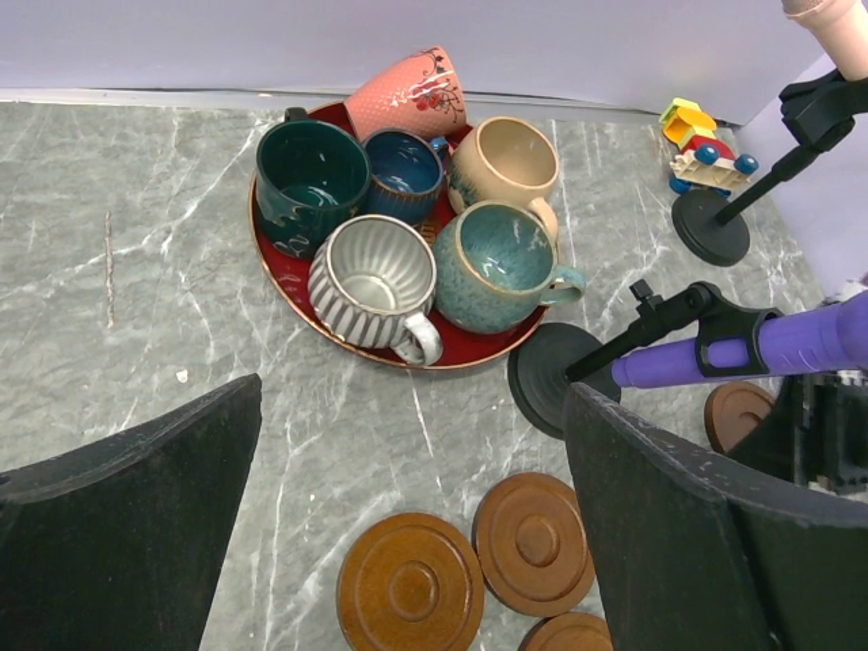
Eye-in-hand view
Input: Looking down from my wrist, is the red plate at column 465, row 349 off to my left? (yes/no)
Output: No.
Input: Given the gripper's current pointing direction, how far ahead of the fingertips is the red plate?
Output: 8.2 inches.
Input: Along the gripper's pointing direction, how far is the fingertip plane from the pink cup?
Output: 15.4 inches.
